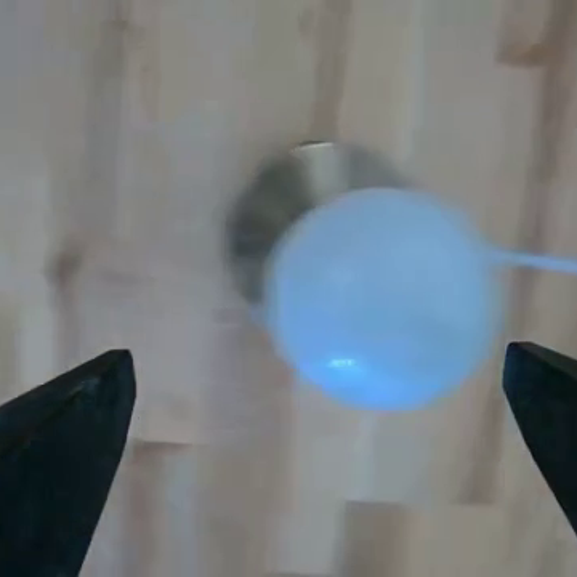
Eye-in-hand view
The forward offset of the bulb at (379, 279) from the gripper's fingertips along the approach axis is 1.1 inches.
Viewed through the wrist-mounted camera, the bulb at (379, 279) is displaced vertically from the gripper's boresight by 0.5 inches up.
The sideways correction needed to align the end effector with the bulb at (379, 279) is 0.7 inches to the right.
